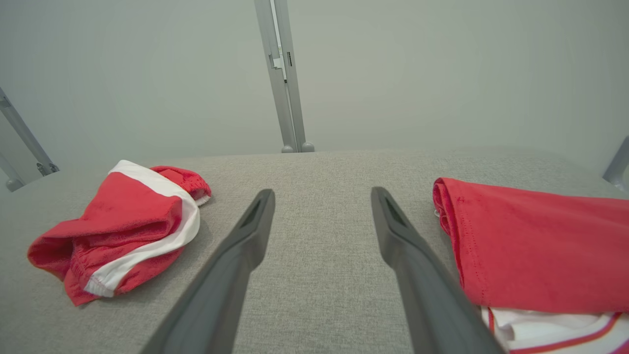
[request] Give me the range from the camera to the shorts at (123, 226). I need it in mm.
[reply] 210 millimeters or so.
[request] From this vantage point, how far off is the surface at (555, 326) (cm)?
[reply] About 15 centimeters from the camera.
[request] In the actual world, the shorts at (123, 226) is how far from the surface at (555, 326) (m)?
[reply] About 0.34 meters, straight-line.
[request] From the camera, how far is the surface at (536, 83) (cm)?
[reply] It's about 60 centimeters away.
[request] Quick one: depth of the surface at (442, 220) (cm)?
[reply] Its depth is about 23 centimeters.
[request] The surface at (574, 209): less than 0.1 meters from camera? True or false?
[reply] false
